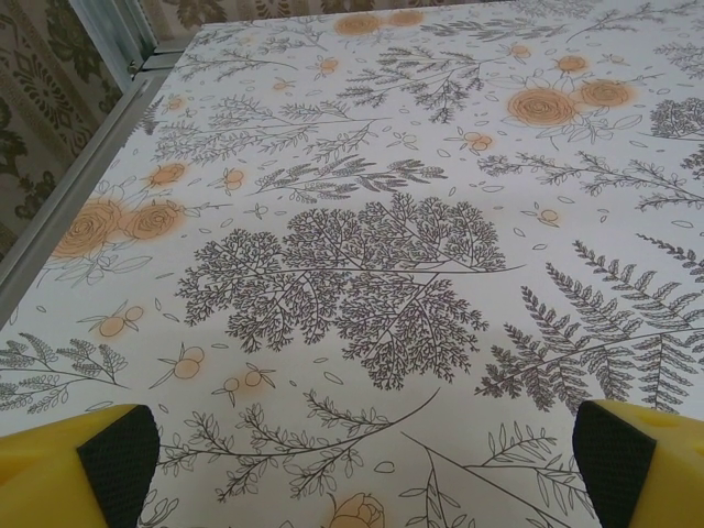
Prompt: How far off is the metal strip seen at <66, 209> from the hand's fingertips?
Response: 26.5 cm.

